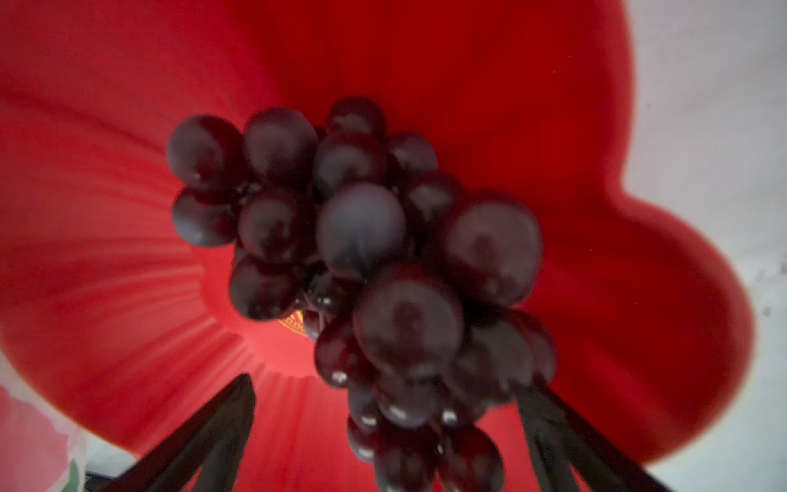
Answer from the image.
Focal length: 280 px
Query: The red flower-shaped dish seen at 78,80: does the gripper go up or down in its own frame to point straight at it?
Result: up
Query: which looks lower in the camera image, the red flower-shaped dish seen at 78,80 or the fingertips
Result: the fingertips
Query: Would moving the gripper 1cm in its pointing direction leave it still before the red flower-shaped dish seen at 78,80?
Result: yes
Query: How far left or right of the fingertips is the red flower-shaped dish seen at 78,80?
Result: left: 92mm
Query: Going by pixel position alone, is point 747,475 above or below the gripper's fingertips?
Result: below
